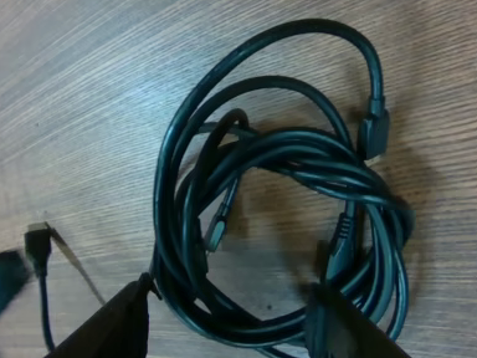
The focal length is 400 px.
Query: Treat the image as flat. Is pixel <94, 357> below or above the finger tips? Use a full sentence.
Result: Pixel <94, 357> appears below the finger tips in the image.
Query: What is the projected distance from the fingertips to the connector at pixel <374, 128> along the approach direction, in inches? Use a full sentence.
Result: The gripper's remaining advance to be level with the connector at pixel <374, 128> is 3.9in.
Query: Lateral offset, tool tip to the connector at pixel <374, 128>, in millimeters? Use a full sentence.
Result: In the left-right direction, the connector at pixel <374, 128> is displaced from the claw by 63mm to the right.
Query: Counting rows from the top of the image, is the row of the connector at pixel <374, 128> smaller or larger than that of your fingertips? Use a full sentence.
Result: The row number is smaller for the connector at pixel <374, 128>.
